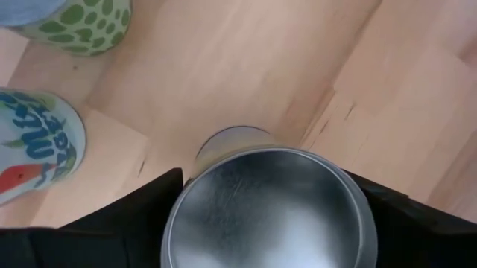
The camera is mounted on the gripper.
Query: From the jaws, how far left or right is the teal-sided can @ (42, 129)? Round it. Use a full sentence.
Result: Taken left-right from the claw, the teal-sided can @ (42, 129) is located 4 in left.
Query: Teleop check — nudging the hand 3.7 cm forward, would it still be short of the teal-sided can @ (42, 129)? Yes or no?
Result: no
